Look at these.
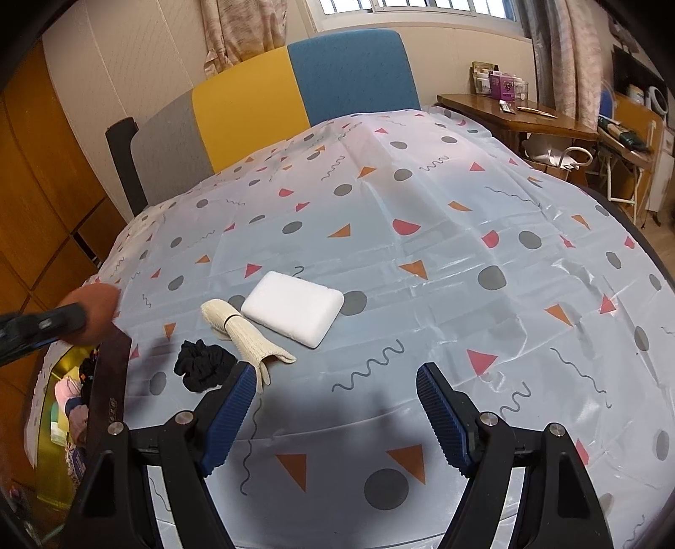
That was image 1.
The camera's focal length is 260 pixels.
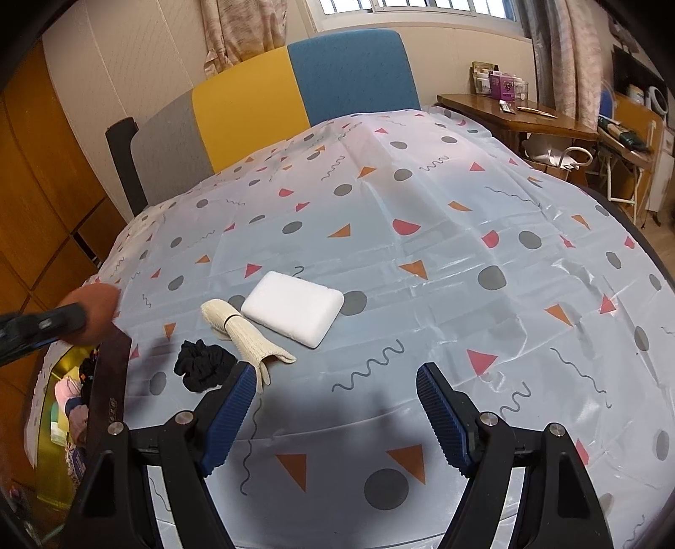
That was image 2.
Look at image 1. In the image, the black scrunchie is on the left.
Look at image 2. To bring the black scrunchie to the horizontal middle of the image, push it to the right.
